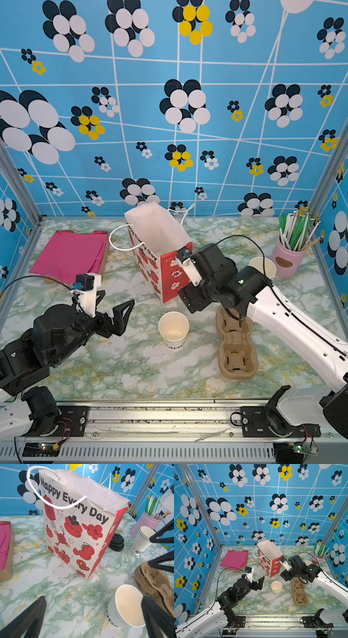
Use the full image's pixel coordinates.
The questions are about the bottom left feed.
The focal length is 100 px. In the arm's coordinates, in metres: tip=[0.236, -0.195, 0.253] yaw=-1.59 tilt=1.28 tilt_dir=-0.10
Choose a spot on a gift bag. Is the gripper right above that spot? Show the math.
Gift bag: pixel (76, 532)
Going straight down, the gripper lands at: (68, 634)
Error right in the picture: about -0.027 m (as if seen from straight overhead; perspective puts the point's pixel right of the landing spot)
Error up in the picture: about 0.173 m
Picture right, in the arm's axes = (cos(yaw), sin(yaw)) = (cos(-1.59), sin(-1.59)) = (-0.019, -1.000)
Picture up, in the arm's axes = (-sin(yaw), cos(yaw)) = (1.000, -0.019)
Move = error right * picture right + error up * picture up = -0.027 * (-0.019, -1.000) + 0.173 * (1.000, -0.019) = (0.174, 0.024) m
Target = tip + move = (0.236, -0.195) + (0.174, 0.024) = (0.410, -0.171) m
Length of the move = sqrt(0.174^2 + 0.024^2) = 0.176 m
Lined up (within 0.02 m)? 0.176 >= 0.02, so no
